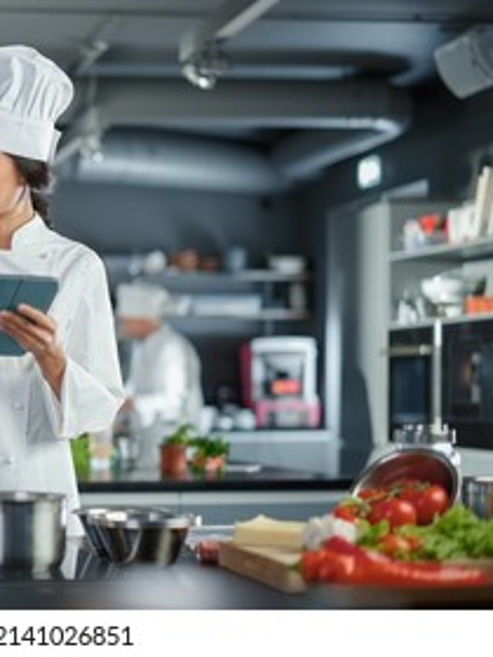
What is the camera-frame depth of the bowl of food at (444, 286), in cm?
1193.0
